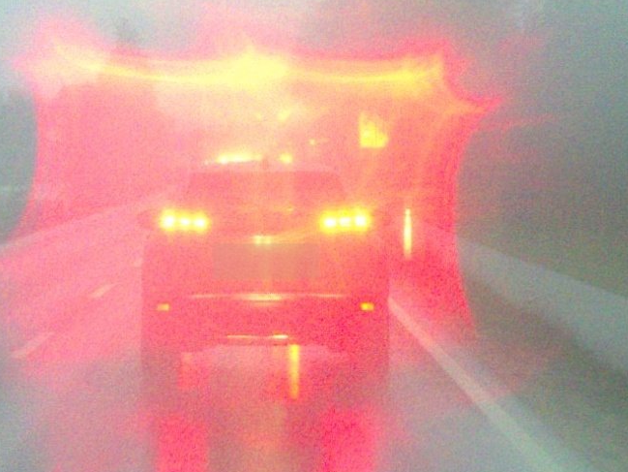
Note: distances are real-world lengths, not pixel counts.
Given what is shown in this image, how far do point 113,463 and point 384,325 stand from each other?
2030 mm

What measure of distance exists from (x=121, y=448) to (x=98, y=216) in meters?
1.56

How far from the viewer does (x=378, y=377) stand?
22.3m

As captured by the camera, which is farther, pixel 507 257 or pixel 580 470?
pixel 507 257

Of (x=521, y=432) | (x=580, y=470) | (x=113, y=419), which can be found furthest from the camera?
(x=113, y=419)

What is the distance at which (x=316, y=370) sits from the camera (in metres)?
22.4

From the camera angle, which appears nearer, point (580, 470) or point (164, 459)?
point (580, 470)

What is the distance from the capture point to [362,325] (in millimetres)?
22184

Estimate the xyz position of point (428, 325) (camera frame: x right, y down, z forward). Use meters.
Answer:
(0.77, 0.59, 22.25)

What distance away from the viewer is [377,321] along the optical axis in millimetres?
22223

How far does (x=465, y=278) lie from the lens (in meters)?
22.2

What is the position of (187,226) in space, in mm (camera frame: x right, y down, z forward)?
(-853, -63, 22254)

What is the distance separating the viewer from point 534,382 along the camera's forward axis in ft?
79.6

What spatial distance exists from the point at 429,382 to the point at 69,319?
2.45 metres

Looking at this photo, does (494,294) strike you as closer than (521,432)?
No

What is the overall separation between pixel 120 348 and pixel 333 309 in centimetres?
144

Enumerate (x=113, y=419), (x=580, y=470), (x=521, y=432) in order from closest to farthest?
(x=580, y=470), (x=521, y=432), (x=113, y=419)

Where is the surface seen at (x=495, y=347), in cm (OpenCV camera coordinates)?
(121, 74, 2219)

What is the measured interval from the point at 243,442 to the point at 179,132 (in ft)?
6.91

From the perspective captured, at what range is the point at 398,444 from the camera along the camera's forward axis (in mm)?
22429

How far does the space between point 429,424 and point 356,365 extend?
62cm

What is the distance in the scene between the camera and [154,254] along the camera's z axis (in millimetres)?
22239

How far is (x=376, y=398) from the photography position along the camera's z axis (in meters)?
22.3
